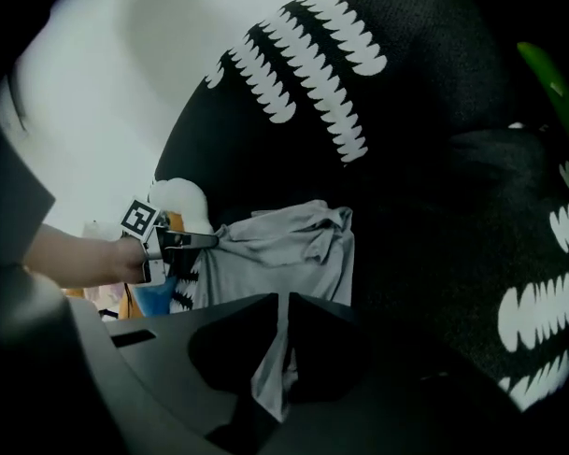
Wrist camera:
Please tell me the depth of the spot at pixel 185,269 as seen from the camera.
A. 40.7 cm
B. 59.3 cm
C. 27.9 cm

C

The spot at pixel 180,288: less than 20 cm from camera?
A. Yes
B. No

B

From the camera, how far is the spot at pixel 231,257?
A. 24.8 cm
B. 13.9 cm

A

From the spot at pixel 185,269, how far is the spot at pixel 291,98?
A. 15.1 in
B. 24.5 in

A

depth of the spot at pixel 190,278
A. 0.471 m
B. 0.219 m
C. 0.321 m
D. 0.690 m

C

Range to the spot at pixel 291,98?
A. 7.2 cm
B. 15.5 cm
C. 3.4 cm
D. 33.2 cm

B

